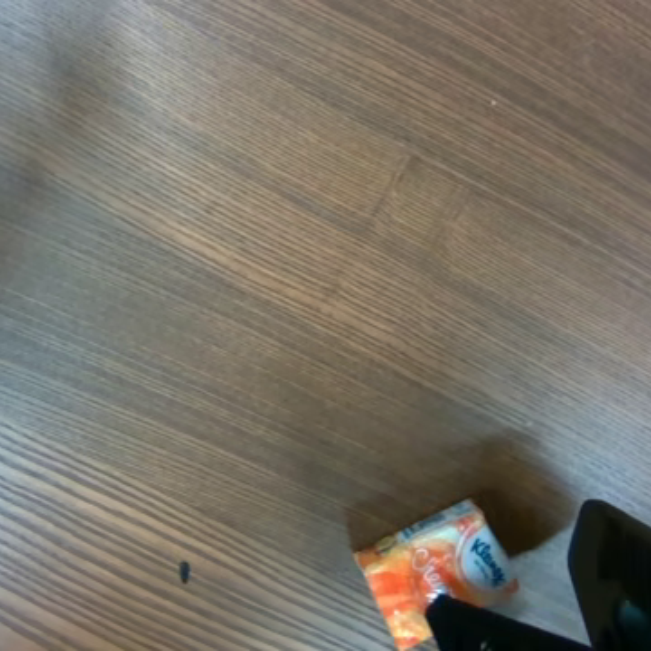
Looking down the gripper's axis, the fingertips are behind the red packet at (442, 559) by 15.1 centimetres.
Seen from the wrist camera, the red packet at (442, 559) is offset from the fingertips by 8.6 centimetres right.
